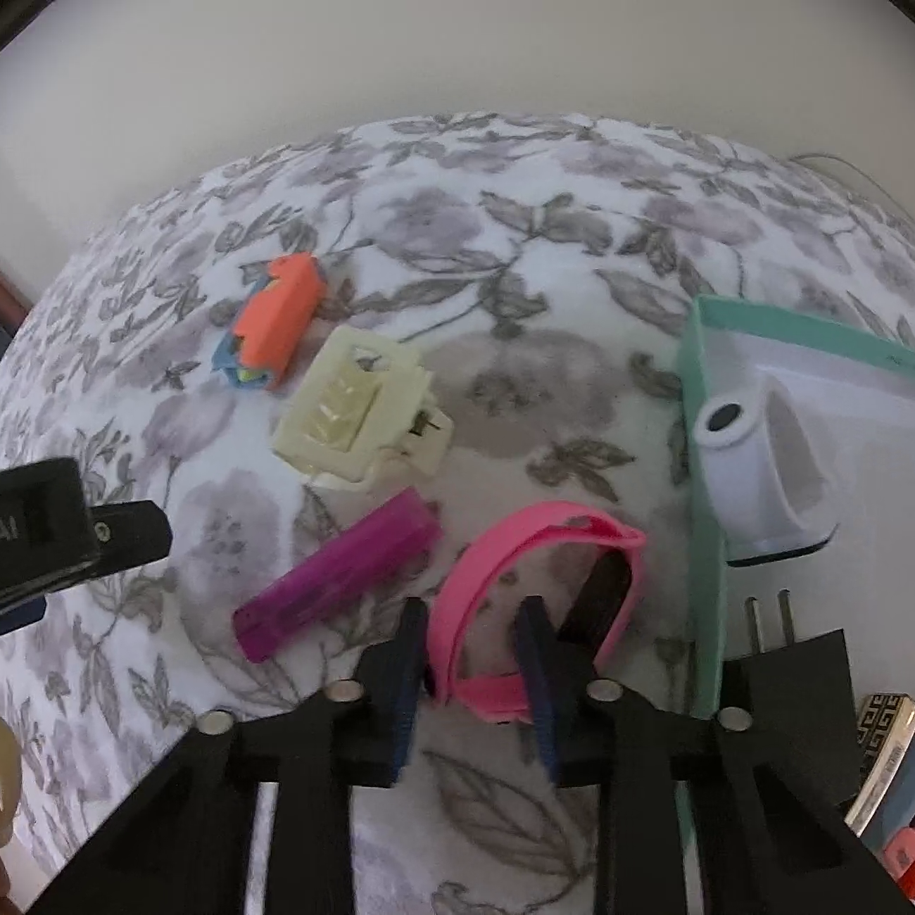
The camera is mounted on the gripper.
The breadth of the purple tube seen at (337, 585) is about 0.8 inches.
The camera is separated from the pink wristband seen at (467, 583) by 4.1 inches.
